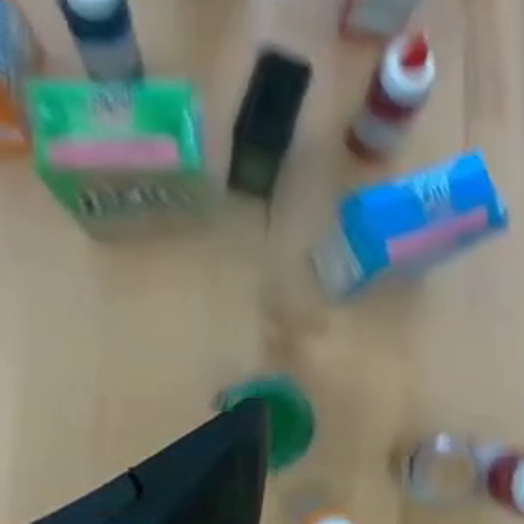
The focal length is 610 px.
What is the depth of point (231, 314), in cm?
38.6
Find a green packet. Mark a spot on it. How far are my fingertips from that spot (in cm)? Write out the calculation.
Where the fingertips would meet: at (400, 426), depth ≈ 11.0 cm
Green packet: at (119, 147), depth ≈ 26.2 cm
Forward = object depth - fingertip depth = 26.2 - 11.0 = 15.2 cm
Right of the fingertips ≈ -10.7 cm
Down from the fingertips ≈ -9.4 cm
Distance = √(forward² + right² + down²) = √(15.2² + (-10.7)² + (-9.4)²) = 20.8 cm
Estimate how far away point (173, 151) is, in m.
0.268
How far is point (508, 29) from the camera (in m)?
0.456
